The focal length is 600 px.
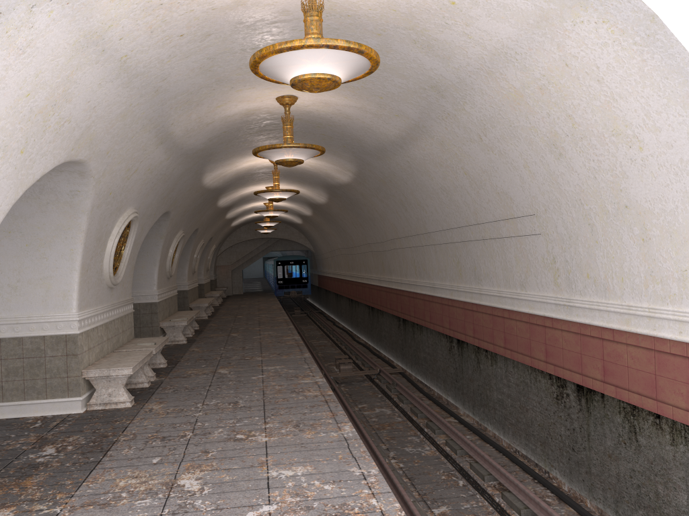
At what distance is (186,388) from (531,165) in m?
5.57

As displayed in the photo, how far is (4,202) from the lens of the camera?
478 centimetres

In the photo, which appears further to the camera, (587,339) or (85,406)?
(85,406)

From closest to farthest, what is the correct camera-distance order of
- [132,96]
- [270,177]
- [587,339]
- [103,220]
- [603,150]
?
[603,150] → [132,96] → [587,339] → [103,220] → [270,177]

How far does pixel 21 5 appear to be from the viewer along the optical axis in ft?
11.3

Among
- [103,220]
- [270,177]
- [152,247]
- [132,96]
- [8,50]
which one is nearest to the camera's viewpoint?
[8,50]

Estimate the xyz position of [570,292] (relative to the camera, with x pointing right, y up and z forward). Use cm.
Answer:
(246, -38, 651)

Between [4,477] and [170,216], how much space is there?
25.9 ft

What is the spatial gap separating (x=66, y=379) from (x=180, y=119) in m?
3.51

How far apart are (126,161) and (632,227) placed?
5642 mm

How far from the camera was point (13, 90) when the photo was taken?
4.03m

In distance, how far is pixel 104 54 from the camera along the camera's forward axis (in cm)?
467

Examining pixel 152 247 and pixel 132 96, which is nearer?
pixel 132 96

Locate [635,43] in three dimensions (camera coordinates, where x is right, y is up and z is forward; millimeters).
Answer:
(1979, 1462, 4058)

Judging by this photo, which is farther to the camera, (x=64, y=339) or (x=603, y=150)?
(x=64, y=339)

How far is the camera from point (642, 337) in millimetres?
5338

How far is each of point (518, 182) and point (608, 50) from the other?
2660 millimetres

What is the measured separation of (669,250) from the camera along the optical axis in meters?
4.84

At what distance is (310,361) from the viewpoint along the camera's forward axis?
10320 mm

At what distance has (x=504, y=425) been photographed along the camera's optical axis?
8717mm

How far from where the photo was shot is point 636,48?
4.09 metres

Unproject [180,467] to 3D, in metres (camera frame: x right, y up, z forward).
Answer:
(-1.42, -1.82, 5.19)

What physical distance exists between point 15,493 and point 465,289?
274 inches
